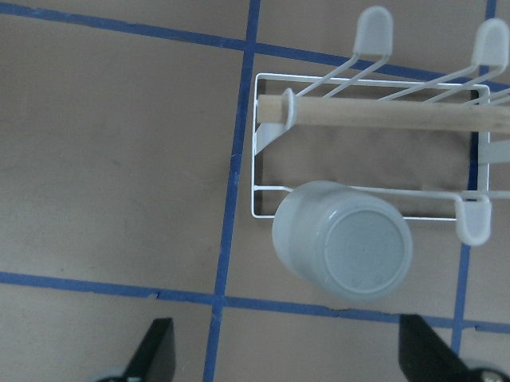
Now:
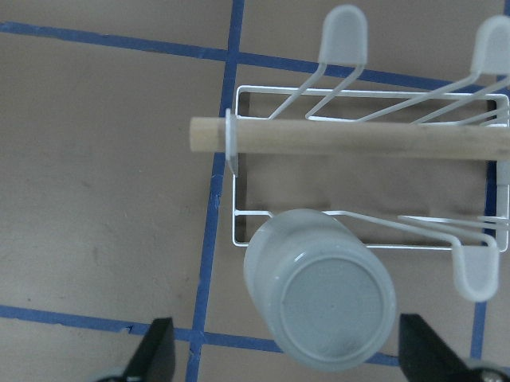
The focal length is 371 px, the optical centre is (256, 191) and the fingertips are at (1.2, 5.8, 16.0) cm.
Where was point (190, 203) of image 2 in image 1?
[211, 179]
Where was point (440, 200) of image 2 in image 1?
[430, 177]
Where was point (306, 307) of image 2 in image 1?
[344, 251]
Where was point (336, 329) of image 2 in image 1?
[367, 267]
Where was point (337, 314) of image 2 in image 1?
[368, 256]
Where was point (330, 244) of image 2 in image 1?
[361, 200]
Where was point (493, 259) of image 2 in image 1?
[487, 211]
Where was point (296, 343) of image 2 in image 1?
[336, 279]
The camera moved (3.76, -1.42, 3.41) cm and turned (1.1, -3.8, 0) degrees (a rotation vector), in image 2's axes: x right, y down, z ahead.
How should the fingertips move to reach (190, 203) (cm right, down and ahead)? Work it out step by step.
In image 1: (211, 179)
Lens distortion: small
Without the rotation = (211, 179) rotated by (-1.1, 3.8, 0) degrees = (236, 186)
Parallax in x = 236 - 190 = 46 px
Pixels from centre = 236 - 256 = -20 px
Depth = (focal length × move right - pixels from centre × move ahead) / parallax = (371 × 3.76 - (-20) × 3.41) / 46 = (1394.96 - (-68.2)) / 46 = 1463.16 / 46 = 31.8 cm
Right of the camera = (x - centre x) × depth / focal length = (190 - 256) × 31.8 / 371 = -5.7 cm
Down from the camera = (y - centre y) × depth / focal length = (203 - 191) × 31.8 / 371 = 1.0 cm
Offset = (right, down, depth) - fingertips = (-5.7, 1.0, 31.8) - (1.2, 5.8, 16.0) = (-6.9, -4.8, 15.8) cm
Between the fingers? no
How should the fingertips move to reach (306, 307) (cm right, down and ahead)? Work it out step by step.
In image 1: (344, 251)
Lens distortion: small
Without the rotation = (344, 251) rotated by (-1.1, 3.8, 0) degrees = (371, 260)
Parallax in x = 371 - 306 = 65 px
Pixels from centre = 371 - 256 = 115 px
Depth = (focal length × move right - pixels from centre × move ahead) / parallax = (371 × 3.76 - 115 × 3.41) / 65 = (1394.96 - 392.15) / 65 = 1002.81 / 65 = 15.4 cm
Right of the camera = (x - centre x) × depth / focal length = (306 - 256) × 15.4 / 371 = 2.1 cm
Down from the camera = (y - centre y) × depth / focal length = (307 - 191) × 15.4 / 371 = 4.8 cm
Offset = (right, down, depth) - fingertips = (2.1, 4.8, 15.4) - (1.2, 5.8, 16.0) = (0.9, -1.0, -0.6) cm
Between the fingers? yes
